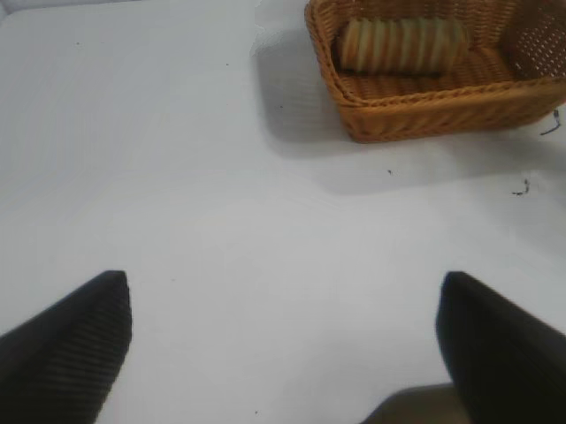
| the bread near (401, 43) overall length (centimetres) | 13.7 |
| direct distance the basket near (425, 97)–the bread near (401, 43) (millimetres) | 115 |
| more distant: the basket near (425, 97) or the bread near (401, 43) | bread |
